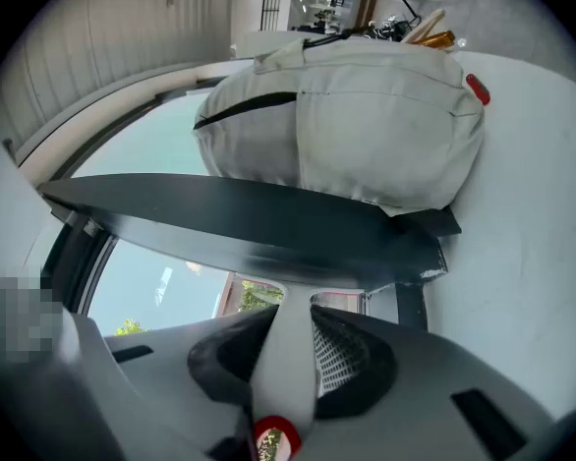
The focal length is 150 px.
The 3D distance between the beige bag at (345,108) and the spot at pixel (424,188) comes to 109 mm.
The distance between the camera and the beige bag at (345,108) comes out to 105 mm.
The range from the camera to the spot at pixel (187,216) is 126 mm.
